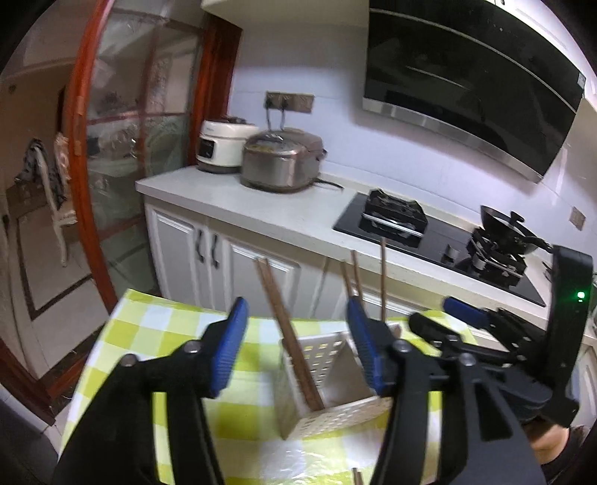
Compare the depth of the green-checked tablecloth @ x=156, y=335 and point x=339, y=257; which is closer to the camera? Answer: Closer: the green-checked tablecloth @ x=156, y=335
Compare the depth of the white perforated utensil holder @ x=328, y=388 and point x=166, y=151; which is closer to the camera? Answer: Closer: the white perforated utensil holder @ x=328, y=388
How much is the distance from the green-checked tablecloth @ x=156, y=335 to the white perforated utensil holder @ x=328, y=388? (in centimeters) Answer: It's about 29.5 cm.
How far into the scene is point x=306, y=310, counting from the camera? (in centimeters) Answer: It's roughly 68.4 cm from the lens.
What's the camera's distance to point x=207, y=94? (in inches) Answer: 39.0 in.
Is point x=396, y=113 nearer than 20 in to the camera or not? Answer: no
